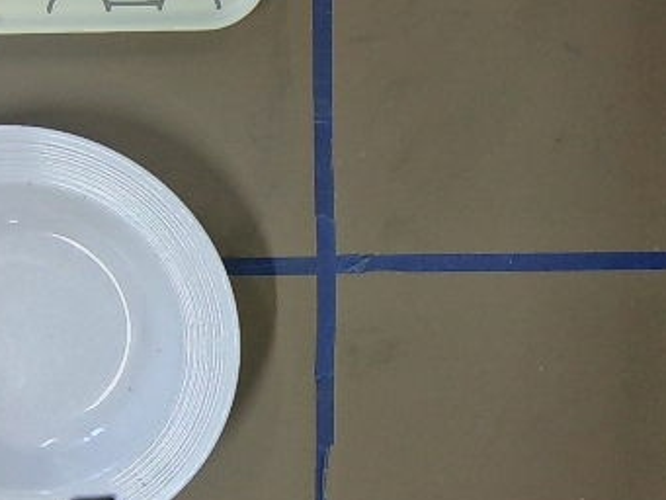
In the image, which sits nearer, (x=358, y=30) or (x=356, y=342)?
(x=358, y=30)

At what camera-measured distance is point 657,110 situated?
478mm

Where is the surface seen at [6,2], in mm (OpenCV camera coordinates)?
(-165, -125, 451)

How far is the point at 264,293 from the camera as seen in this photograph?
1.617ft

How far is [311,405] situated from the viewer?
50.8 cm

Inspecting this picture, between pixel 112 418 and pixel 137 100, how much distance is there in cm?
17.1

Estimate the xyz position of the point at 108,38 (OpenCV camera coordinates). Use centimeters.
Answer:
(-11.5, -10.9, 45.9)

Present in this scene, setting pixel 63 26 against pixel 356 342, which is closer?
pixel 63 26

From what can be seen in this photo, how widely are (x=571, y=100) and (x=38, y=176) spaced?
276mm

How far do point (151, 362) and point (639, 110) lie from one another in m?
0.291

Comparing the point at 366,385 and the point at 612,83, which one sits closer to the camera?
the point at 612,83

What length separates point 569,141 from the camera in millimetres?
480

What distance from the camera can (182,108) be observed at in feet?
1.538

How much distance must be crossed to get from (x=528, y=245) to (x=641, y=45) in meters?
0.120

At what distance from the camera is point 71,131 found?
0.470 metres

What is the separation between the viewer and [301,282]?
0.492 meters

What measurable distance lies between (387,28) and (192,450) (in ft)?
0.791

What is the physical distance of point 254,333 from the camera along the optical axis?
0.498 metres

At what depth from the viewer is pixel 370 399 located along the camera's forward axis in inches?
20.00

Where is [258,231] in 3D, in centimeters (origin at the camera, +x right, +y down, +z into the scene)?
(-4.0, -1.0, 48.5)

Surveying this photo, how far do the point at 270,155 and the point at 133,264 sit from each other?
0.091 meters
